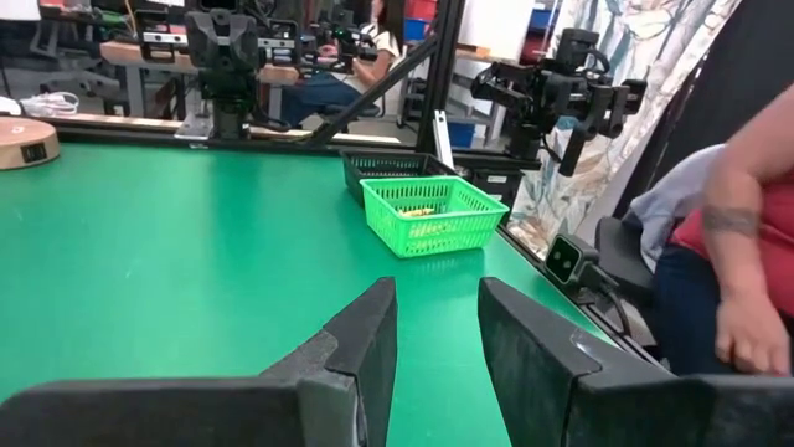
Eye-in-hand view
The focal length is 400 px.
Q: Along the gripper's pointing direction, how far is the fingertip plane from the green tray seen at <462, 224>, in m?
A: ~0.345 m
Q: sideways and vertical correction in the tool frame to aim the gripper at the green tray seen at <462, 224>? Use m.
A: right: 0.060 m / down: 0.100 m
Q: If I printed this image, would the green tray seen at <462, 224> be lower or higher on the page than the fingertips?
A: higher
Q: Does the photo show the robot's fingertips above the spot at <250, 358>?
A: yes
